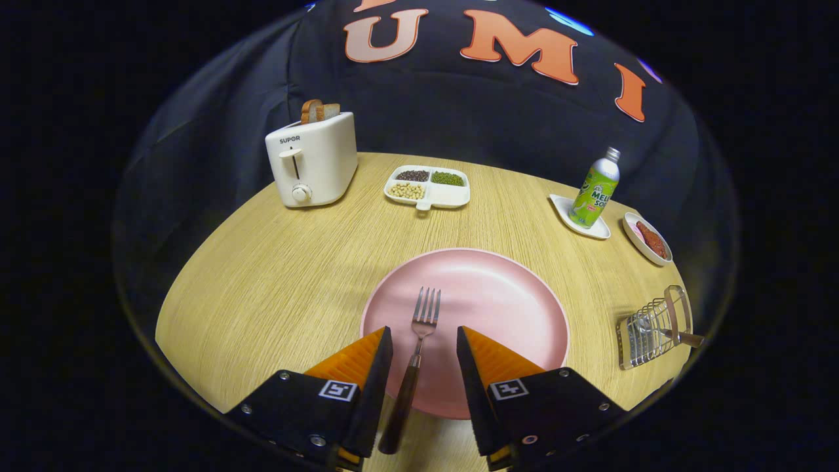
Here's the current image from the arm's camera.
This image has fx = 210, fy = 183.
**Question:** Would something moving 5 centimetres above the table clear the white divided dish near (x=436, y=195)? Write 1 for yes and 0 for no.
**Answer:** 1

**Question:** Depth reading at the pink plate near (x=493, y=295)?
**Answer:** It's roughly 22.3 centimetres from the lens.

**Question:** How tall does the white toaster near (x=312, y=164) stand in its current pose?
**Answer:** I'd say 15.9 centimetres.

